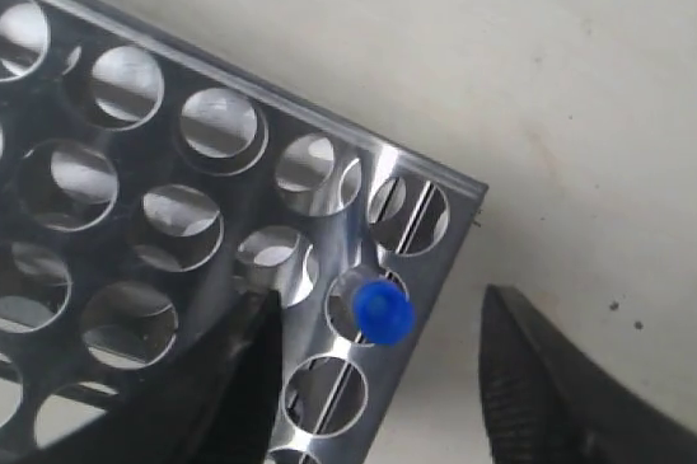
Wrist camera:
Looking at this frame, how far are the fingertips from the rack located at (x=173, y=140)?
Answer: 6.9 cm
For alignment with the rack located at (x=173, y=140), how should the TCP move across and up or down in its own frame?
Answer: 5.0 cm to the left and 2.5 cm up
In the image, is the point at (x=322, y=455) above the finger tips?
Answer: no
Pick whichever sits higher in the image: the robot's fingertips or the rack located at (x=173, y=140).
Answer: the rack located at (x=173, y=140)
